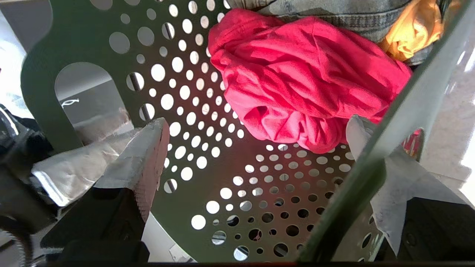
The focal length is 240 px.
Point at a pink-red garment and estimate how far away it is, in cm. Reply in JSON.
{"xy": [309, 75], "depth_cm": 25.1}
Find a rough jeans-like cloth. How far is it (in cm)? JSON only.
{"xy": [366, 17], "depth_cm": 23.9}
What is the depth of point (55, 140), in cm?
20.8
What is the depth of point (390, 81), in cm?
26.0
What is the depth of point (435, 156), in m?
0.350
